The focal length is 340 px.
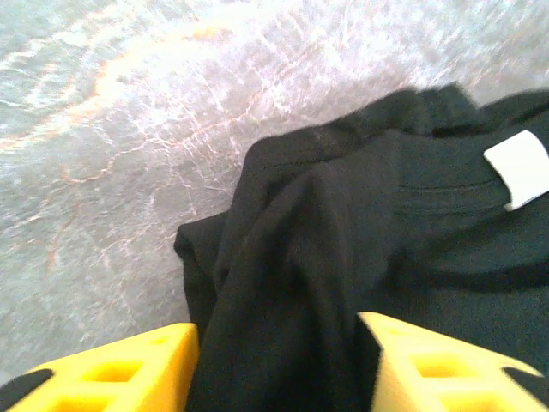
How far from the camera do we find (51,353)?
13.1cm

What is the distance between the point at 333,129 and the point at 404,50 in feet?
0.289

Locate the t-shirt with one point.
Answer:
(291, 257)

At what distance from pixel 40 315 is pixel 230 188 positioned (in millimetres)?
94

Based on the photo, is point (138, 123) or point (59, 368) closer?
point (59, 368)

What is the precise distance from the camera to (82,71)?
161 millimetres

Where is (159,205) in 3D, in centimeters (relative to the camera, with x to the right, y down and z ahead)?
(-5.1, -0.1, 15.5)

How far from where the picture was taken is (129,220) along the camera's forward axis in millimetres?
150

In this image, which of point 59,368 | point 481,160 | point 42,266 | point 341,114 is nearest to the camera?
point 59,368

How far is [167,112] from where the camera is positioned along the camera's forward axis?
166 millimetres

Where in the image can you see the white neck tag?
[521, 170]

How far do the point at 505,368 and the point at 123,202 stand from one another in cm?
14.5

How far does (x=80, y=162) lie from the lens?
151 millimetres

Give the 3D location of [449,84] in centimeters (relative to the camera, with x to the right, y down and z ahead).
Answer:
(11.4, -7.8, 21.4)

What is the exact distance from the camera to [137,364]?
0.070 m

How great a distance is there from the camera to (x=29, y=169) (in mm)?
145

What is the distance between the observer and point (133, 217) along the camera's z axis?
151 mm

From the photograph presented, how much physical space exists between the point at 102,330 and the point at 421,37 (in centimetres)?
24.8

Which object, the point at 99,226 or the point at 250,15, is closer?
the point at 99,226
